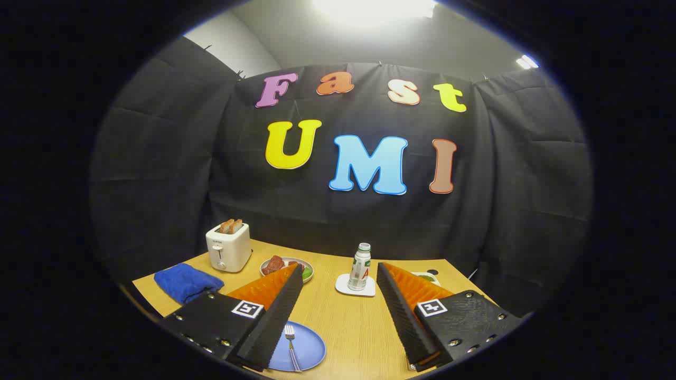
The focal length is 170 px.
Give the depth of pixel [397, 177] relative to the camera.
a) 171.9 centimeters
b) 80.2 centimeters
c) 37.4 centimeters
b

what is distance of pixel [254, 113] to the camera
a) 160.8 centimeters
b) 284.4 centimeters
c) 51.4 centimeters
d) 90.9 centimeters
d

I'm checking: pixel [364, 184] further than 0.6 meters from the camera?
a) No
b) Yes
b

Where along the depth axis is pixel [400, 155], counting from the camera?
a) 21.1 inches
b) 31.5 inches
b

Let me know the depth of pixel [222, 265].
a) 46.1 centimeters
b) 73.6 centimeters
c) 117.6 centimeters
a

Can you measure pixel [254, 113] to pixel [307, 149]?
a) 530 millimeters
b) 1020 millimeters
a

